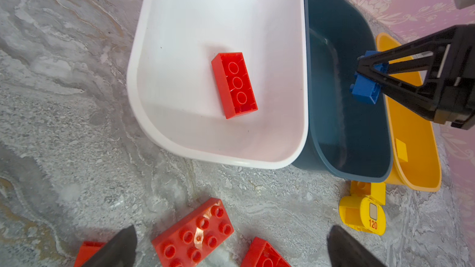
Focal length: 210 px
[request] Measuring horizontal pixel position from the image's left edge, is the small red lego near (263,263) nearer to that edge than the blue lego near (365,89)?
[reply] yes
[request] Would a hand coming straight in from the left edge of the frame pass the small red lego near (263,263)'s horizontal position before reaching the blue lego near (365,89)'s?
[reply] yes
